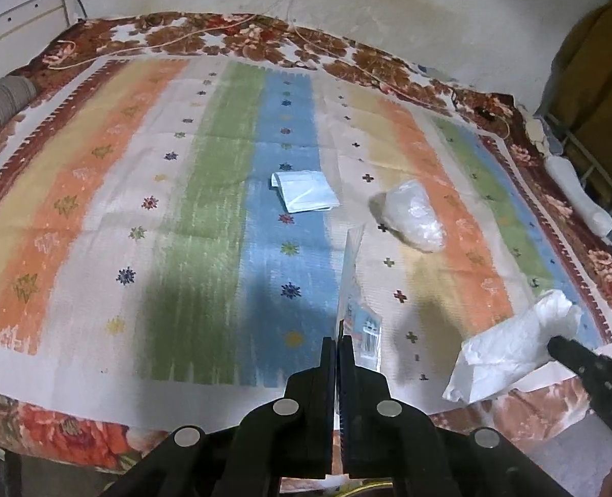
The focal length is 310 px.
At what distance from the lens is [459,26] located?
0.888 metres

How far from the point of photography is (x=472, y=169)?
0.721 m

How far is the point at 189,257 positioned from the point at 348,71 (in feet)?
2.761

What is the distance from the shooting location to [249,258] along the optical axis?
366 mm

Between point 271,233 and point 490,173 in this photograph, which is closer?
point 271,233

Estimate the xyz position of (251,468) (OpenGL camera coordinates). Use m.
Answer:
(-0.013, -0.046, -0.054)

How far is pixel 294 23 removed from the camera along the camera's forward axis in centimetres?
93.5

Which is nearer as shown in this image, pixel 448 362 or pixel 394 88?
pixel 448 362

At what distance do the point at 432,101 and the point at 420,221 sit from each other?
0.774 metres

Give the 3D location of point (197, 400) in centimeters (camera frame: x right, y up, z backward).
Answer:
(-10.1, -13.4, -24.6)

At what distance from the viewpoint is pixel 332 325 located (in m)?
0.333

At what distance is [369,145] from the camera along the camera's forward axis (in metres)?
0.617

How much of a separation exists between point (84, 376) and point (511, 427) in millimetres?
505

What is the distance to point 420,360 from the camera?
1.072 ft

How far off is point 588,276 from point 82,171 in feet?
3.661

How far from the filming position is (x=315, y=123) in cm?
61.5

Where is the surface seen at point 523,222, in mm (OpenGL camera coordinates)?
(531, 75, -633)

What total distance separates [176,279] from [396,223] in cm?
29.8

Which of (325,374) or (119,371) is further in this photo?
(119,371)

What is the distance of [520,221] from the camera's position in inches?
24.76

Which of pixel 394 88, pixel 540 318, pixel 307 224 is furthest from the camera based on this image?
pixel 394 88

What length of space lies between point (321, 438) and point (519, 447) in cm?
46.6

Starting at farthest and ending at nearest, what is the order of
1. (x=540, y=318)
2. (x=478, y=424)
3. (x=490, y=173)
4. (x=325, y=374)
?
1. (x=490, y=173)
2. (x=478, y=424)
3. (x=540, y=318)
4. (x=325, y=374)
